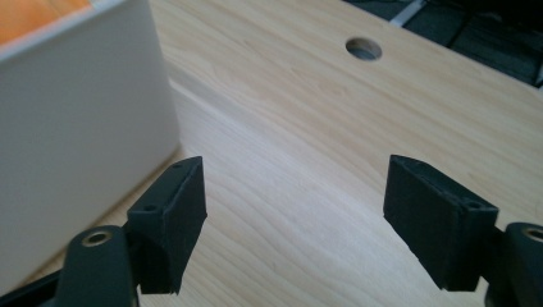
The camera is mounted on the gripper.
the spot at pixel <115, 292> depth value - 2 in
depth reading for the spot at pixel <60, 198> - 7 in
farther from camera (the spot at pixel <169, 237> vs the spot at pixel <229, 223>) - the spot at pixel <229, 223>
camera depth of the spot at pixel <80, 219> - 8 in
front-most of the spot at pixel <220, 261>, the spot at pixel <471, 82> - the spot at pixel <220, 261>
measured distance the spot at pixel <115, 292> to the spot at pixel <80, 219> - 7 in
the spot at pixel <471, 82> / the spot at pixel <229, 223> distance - 14 in
